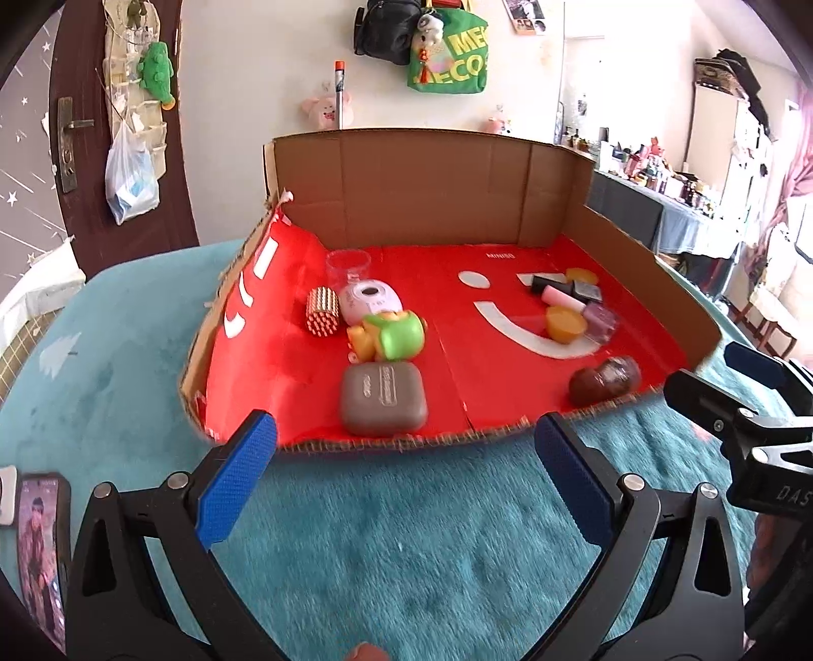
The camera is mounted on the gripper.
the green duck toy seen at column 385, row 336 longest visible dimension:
49 millimeters
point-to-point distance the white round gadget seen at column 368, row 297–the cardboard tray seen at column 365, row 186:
148 millimeters
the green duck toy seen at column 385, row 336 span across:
30 millimeters
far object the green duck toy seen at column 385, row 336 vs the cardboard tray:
the cardboard tray
